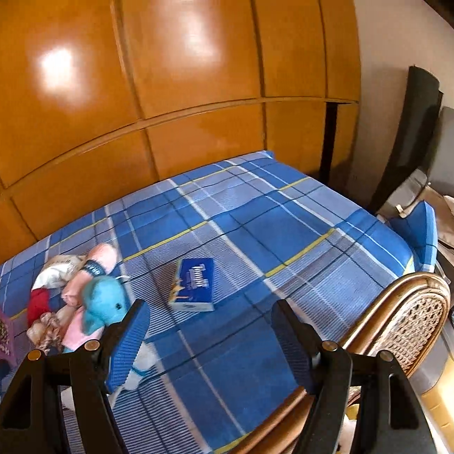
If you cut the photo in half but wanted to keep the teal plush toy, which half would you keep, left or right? left
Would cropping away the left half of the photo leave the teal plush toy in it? no
